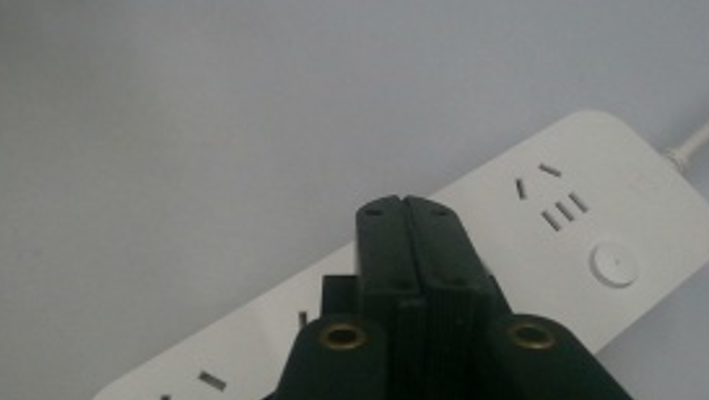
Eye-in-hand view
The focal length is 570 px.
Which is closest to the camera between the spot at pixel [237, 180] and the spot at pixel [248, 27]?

spot at pixel [237, 180]

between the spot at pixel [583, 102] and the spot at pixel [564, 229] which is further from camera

spot at pixel [583, 102]

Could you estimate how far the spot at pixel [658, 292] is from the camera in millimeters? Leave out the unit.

174

